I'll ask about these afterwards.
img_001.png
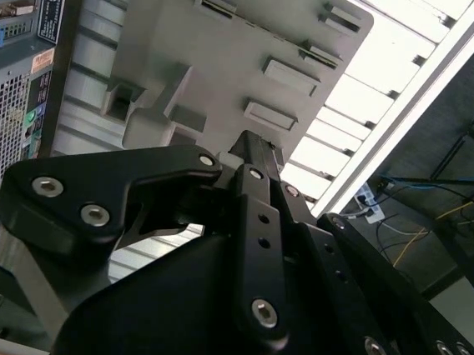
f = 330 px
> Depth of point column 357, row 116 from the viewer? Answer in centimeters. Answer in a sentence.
By my estimate, point column 357, row 116 is 36.6 cm from the camera.
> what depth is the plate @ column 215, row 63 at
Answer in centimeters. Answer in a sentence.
The photo places the plate @ column 215, row 63 at a depth of 32.8 cm.
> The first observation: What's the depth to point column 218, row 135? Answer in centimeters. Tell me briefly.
Point column 218, row 135 is at a depth of 37.4 cm.
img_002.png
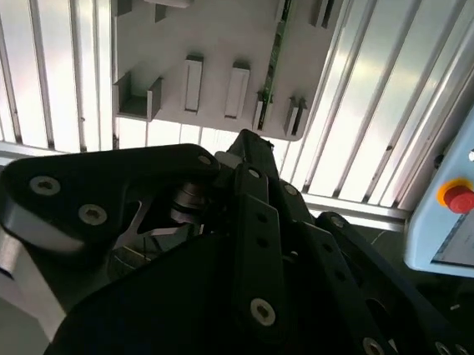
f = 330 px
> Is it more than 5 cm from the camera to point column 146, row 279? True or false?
True
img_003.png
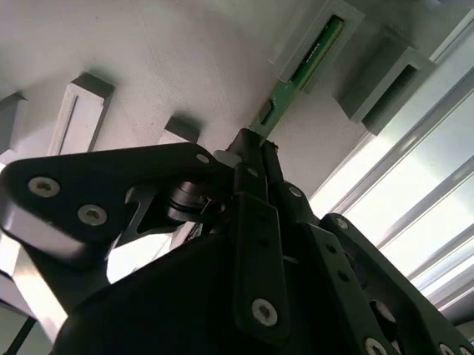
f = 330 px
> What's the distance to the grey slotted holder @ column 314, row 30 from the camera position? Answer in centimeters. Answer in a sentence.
The z-distance from the camera to the grey slotted holder @ column 314, row 30 is 12.1 cm.
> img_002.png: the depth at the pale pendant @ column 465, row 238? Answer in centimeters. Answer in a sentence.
The z-distance from the camera to the pale pendant @ column 465, row 238 is 40.7 cm.
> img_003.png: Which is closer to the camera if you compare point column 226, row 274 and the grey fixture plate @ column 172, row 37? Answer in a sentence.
Of point column 226, row 274 and the grey fixture plate @ column 172, row 37, the one in front from the camera's view is point column 226, row 274.
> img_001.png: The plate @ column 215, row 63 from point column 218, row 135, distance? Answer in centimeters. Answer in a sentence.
Between the plate @ column 215, row 63 and point column 218, row 135, the distance is 8.1 cm.
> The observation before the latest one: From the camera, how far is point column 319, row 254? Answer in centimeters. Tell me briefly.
Point column 319, row 254 is at a depth of 9.3 cm.
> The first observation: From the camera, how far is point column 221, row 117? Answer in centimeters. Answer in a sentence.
Point column 221, row 117 has a depth from the camera of 36.1 cm.
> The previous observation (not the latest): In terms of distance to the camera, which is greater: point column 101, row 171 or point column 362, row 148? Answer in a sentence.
In terms of distance to the camera, between point column 101, row 171 and point column 362, row 148 the larger belongs to point column 362, row 148.
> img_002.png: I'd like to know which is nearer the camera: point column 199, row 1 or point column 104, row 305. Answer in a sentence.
Between point column 199, row 1 and point column 104, row 305, the lens is nearest to point column 104, row 305.
